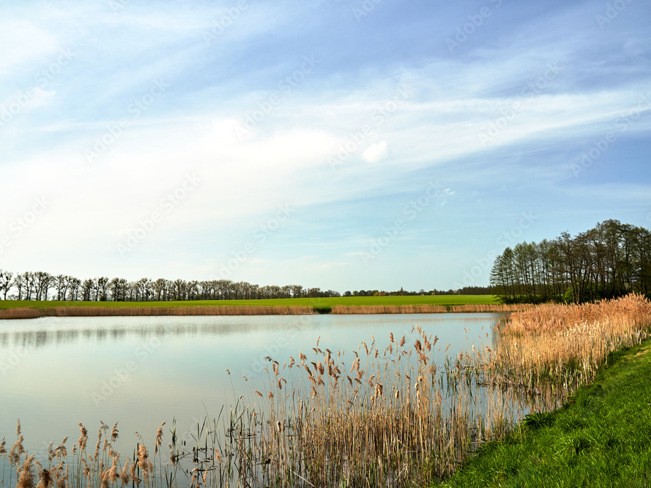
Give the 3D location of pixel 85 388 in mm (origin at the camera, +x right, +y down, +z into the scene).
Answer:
(-7975, 4796, 13691)

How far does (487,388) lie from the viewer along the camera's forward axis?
11.5 metres

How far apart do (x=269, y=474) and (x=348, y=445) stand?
4.58ft

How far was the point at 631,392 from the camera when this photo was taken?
767cm

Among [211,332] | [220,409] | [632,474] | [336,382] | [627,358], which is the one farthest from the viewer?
[211,332]

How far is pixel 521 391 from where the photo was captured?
11.2 meters

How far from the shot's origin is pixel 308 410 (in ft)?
29.4

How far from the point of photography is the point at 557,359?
509 inches

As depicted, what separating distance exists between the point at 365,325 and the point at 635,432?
2923 centimetres

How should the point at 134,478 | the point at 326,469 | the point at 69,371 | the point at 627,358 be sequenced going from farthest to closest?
the point at 69,371 → the point at 627,358 → the point at 326,469 → the point at 134,478

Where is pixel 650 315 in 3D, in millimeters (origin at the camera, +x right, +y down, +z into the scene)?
(15257, 3378, 19763)

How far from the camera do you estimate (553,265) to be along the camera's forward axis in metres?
53.9

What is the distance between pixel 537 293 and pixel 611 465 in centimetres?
6303

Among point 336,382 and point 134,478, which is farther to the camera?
point 336,382

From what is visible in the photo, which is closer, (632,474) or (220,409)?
(632,474)

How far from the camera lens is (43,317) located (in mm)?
48375

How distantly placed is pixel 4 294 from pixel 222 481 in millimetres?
88382

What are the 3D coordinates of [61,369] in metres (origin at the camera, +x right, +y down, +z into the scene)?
(-10.87, 5.19, 16.94)

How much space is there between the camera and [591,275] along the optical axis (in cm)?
4711

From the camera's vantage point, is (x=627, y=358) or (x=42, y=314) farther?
(x=42, y=314)

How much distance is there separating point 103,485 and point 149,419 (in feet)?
18.0

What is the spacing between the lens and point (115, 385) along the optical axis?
14.1 meters

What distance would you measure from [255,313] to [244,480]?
4760 cm
